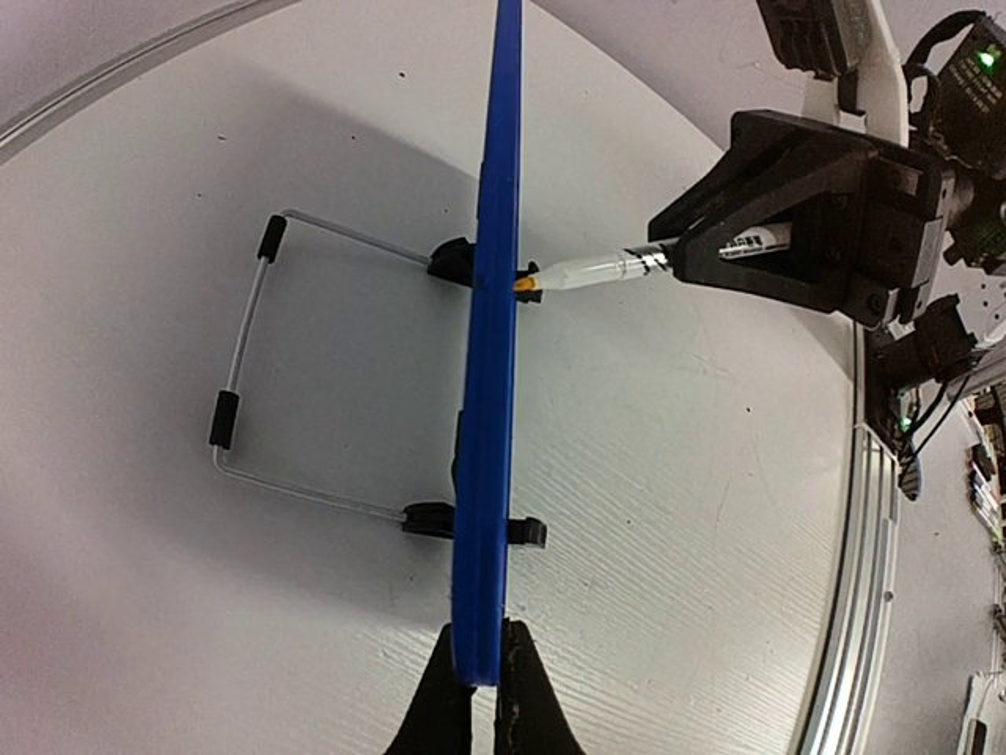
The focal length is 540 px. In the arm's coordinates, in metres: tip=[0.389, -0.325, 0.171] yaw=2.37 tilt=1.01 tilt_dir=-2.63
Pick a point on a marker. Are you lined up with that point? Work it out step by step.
Marker: pixel (634, 263)
Going straight down, the gripper lands at: (347, 631)
Offset right in the image ≈ 0.047 m
Offset up in the image ≈ 0.104 m
Image right, in the arm's axes = (cos(yaw), sin(yaw)) = (cos(2.37), sin(2.37)) = (-0.717, 0.697)
Image up, in the arm's axes = (-sin(yaw), cos(yaw)) = (-0.697, -0.717)
Move = offset right × image right + offset up × image up = 0.047 × (-0.717, 0.697) + 0.104 × (-0.697, -0.717) = (-0.106, -0.042) m
Target = tip + move = (0.389, -0.325) + (-0.106, -0.042) = (0.283, -0.367) m
Distance to move = √((-0.106)² + (-0.042)²) = 0.114 m
Lined up (within 0.02 m)? 0.114 ≥ 0.02, so no
